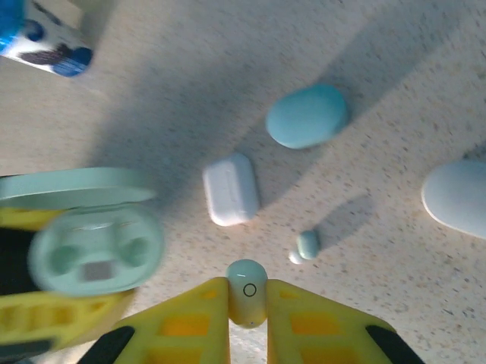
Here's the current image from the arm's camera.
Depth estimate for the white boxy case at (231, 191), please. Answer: The white boxy case at (231, 191) appears at a camera distance of 0.242 meters.
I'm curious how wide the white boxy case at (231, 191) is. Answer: The white boxy case at (231, 191) is roughly 0.045 meters across.
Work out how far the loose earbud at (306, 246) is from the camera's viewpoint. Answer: The range from the camera to the loose earbud at (306, 246) is 0.217 meters.
